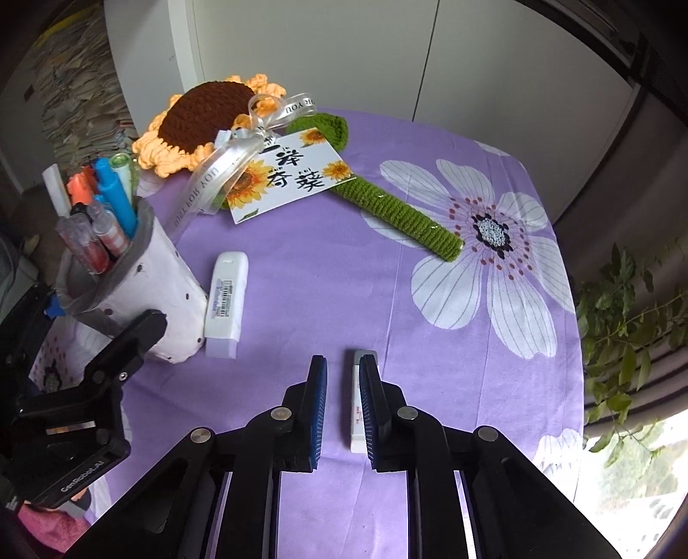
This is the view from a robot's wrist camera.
the surface at (440, 146) compared to the surface at (134, 385), nearer: The surface at (134, 385)
the surface at (443, 363) ↔ the surface at (440, 146) distance: 11.4 inches
distance from camera to the surface at (236, 373): 6.3 inches
the surface at (443, 363) depth from viewpoint: 6.8 inches
spatial distance the surface at (236, 373) to the surface at (530, 395): 8.7 inches
estimated depth of the surface at (257, 396): 6.1 inches
the surface at (134, 385) → the surface at (257, 396) length: 4.0 inches
